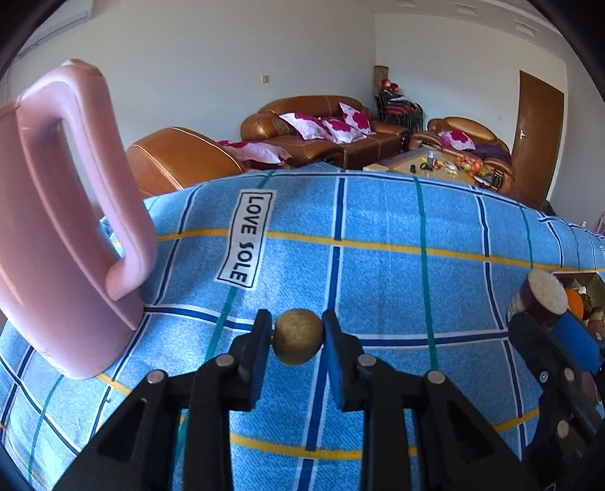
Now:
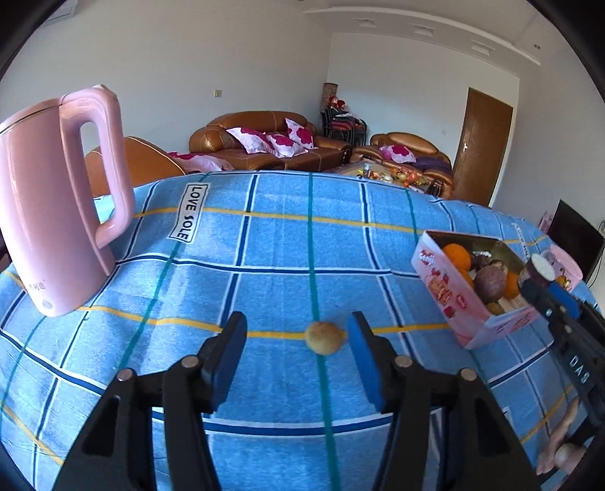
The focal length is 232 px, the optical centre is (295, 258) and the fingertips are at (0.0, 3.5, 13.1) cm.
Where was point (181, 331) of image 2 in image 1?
[248, 458]
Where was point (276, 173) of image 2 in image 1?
[369, 176]
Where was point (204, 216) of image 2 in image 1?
[270, 246]
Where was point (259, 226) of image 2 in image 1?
[356, 263]
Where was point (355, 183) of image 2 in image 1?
[471, 196]
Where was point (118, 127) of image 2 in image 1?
[104, 117]
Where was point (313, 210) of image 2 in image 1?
[427, 238]
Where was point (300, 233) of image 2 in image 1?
[413, 276]
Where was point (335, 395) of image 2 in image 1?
out of view
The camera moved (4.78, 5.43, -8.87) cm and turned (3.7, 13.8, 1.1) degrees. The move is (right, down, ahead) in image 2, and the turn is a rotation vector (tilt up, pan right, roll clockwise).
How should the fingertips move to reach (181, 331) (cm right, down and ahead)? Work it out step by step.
Same point in image 1: (248, 458)
Lens distortion: too large to triangulate
Estimated depth ≈ 16.4 cm
Right of the camera ≈ -9.2 cm
Down from the camera ≈ 5.9 cm
Offset = (right, down, depth) - fingertips = (-9.2, 5.9, 16.4) - (0.0, 3.5, 13.1) = (-9.2, 2.4, 3.3) cm
Between the fingers? no
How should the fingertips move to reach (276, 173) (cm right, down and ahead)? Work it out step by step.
Same point in image 1: (369, 176)
Lens distortion: too large to triangulate
Estimated depth ≈ 31.7 cm
Right of the camera ≈ -2.8 cm
Down from the camera ≈ -12.3 cm
Offset = (right, down, depth) - fingertips = (-2.8, -12.3, 31.7) - (0.0, 3.5, 13.1) = (-2.8, -15.8, 18.6) cm
Between the fingers? no
